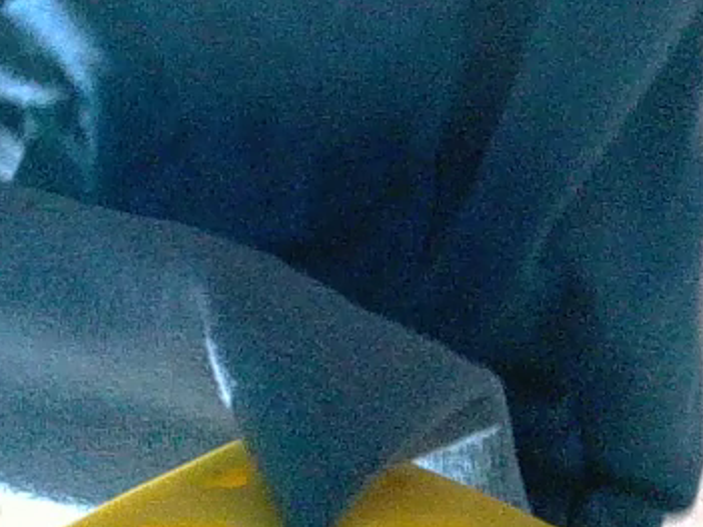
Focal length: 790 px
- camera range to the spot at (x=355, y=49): 18.1 cm.
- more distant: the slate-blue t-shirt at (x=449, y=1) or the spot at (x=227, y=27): The spot at (x=227, y=27).
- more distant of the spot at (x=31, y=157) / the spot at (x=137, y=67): The spot at (x=31, y=157).
